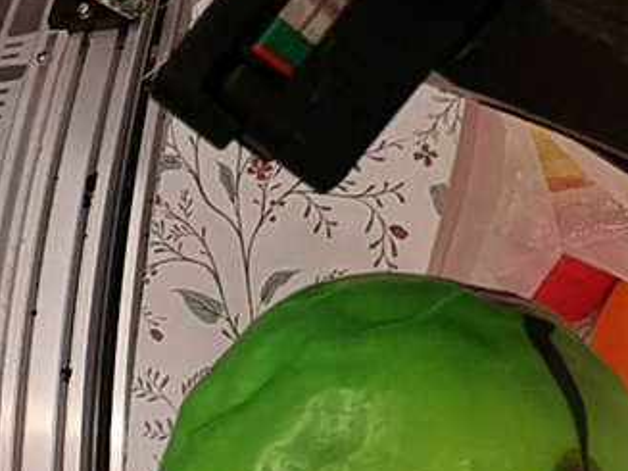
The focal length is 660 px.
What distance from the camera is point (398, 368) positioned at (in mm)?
71

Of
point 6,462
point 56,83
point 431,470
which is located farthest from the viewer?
point 56,83

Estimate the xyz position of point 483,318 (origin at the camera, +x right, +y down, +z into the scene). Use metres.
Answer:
(0.021, 0.010, 0.078)

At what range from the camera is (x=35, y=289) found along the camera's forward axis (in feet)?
1.293

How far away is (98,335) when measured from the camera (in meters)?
0.381

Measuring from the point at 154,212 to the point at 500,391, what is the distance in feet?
1.181

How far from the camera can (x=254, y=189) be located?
40.5 centimetres

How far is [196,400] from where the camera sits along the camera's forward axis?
82 millimetres

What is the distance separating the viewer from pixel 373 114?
3.27 inches

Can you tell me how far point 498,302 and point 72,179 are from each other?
0.389m

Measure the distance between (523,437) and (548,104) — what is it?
5.0 centimetres

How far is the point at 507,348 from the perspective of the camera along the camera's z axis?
7.4 centimetres

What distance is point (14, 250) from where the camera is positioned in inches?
15.93

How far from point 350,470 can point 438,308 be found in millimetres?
24

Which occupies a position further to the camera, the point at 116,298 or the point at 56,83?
the point at 56,83

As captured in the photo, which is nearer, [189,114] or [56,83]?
[189,114]

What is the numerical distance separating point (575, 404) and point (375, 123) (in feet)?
0.141

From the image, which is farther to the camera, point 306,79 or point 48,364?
point 48,364

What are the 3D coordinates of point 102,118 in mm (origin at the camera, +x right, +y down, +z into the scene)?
(-148, -80, 436)

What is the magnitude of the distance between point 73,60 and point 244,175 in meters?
0.173

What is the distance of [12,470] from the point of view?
1.162ft

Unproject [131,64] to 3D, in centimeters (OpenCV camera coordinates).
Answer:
(-13.4, -12.1, 45.1)

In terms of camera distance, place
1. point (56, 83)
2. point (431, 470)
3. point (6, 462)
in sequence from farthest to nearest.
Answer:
point (56, 83) > point (6, 462) > point (431, 470)
